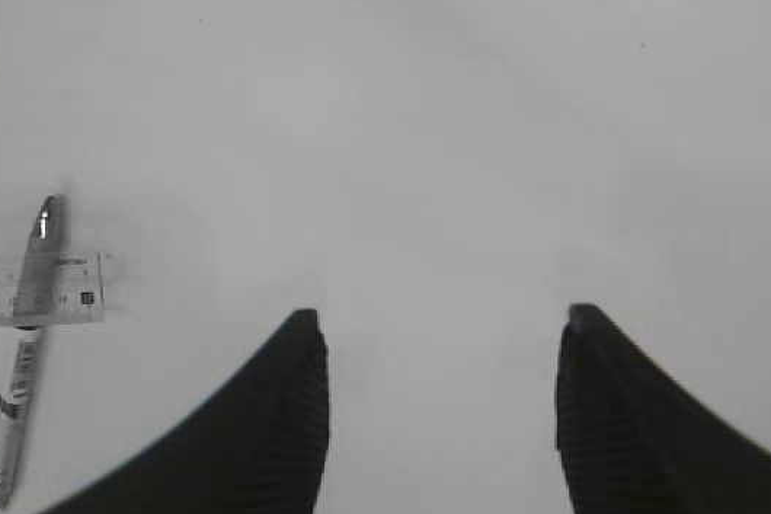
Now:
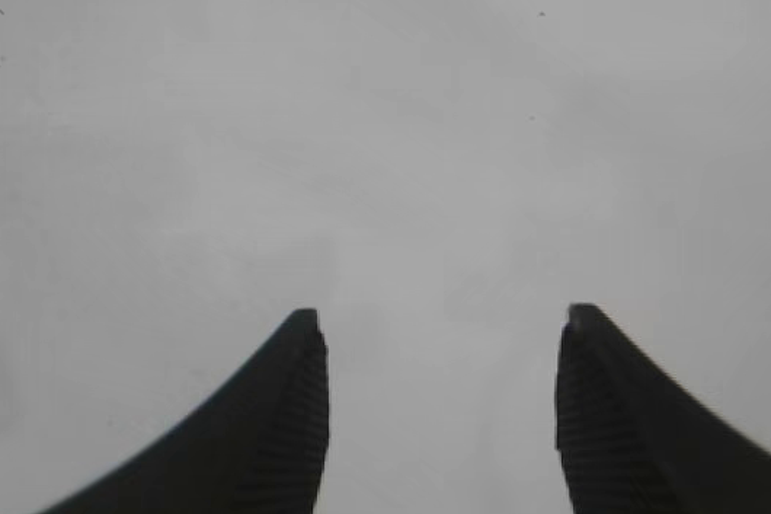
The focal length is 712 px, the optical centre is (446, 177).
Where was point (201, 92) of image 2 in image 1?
[354, 92]
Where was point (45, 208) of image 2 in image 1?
[216, 181]
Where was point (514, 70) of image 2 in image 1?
[618, 91]
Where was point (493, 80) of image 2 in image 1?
[600, 99]
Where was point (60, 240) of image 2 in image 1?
[224, 209]
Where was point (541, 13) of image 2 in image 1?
[645, 44]
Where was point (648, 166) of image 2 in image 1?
[732, 184]
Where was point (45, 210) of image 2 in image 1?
[216, 182]
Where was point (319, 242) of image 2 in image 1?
[438, 229]
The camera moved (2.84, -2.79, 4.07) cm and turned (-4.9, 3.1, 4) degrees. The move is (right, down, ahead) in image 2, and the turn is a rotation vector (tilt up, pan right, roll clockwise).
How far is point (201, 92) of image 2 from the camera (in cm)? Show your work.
Same point in image 1: (354, 92)
Lens distortion: small
Without the rotation = (354, 92) rotated by (4.9, -3.1, -4) degrees = (305, 37)
Disparity in x = 305 - 201 = 104 px
Pixels from centre = 305 - 446 = -141 px
Depth = (focal length × move right - pixels from centre × move ahead) / disparity = (712 × 2.84 - (-141) × 4.07) / 104 = (2022.08 - (-573.87)) / 104 = 2595.95 / 104 = 25.0 cm
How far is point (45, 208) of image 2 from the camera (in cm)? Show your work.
Same point in image 1: (216, 181)
Lens distortion: small
Without the rotation = (216, 181) rotated by (4.9, -3.1, -4) degrees = (171, 137)
Disparity in x = 171 - 45 = 126 px
Pixels from centre = 171 - 446 = -275 px
Depth = (focal length × move right - pixels from centre × move ahead) / disparity = (712 × 2.84 - (-275) × 4.07) / 126 = (2022.08 - (-1119.25)) / 126 = 3141.33 / 126 = 24.9 cm
